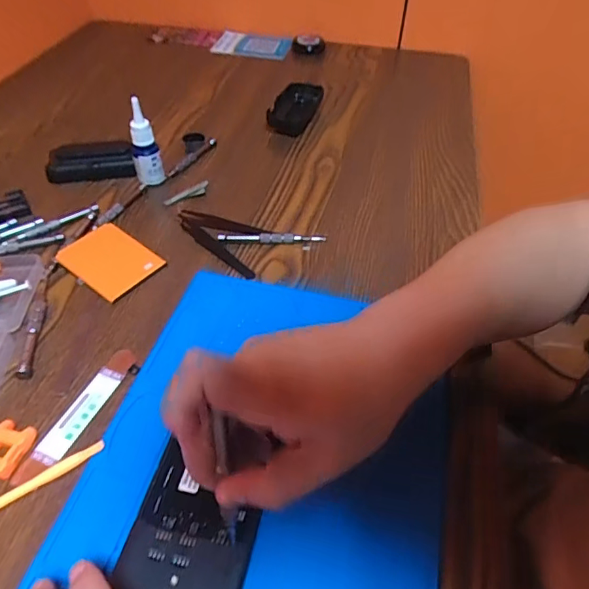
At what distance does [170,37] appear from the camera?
0.911m

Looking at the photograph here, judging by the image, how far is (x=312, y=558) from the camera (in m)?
0.288

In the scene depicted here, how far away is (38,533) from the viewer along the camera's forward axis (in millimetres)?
299

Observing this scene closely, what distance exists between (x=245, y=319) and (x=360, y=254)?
0.469 ft

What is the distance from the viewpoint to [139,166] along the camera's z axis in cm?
53.2

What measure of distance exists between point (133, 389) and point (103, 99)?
450 mm

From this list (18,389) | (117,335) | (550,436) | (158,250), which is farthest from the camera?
(550,436)

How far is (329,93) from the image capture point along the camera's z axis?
0.770 metres

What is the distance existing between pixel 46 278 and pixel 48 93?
326 millimetres

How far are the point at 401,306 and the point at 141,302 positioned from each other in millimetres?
240

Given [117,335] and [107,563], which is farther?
[117,335]

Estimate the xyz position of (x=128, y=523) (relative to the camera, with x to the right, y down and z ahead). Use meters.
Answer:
(-0.101, 0.140, 0.298)

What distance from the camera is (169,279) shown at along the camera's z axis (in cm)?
44.9

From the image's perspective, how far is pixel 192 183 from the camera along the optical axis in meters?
0.560

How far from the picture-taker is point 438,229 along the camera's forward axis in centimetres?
50.3

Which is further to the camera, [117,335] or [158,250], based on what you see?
[158,250]

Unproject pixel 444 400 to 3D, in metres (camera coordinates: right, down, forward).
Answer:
(0.101, 0.072, 0.328)

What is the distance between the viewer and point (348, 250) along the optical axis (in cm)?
48.3

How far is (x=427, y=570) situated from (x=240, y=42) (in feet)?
2.750

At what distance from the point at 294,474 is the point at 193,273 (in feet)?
0.857

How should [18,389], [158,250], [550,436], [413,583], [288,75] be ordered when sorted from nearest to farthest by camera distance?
[413,583]
[18,389]
[158,250]
[550,436]
[288,75]

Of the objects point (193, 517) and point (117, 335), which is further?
point (117, 335)

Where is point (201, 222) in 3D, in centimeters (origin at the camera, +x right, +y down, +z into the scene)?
(-9.5, -7.3, 49.5)
